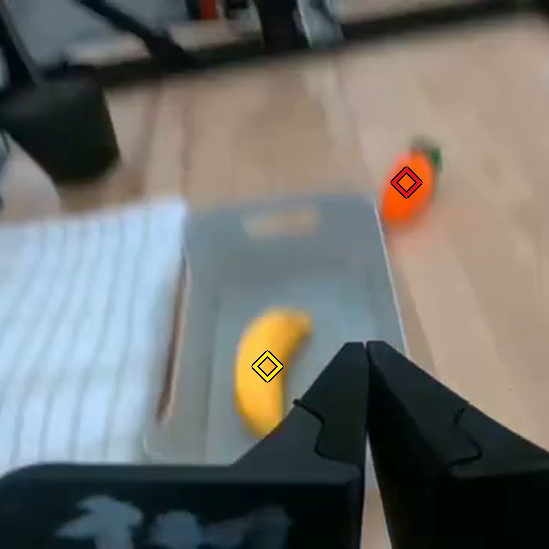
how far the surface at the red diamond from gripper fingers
33.4 centimetres, roughly.
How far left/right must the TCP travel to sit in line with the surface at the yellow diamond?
Approximately 4.0 centimetres left.
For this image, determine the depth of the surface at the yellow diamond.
Roughly 31.0 centimetres from the viewpoint.
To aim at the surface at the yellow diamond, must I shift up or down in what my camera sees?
Head down to aim at the surface at the yellow diamond.
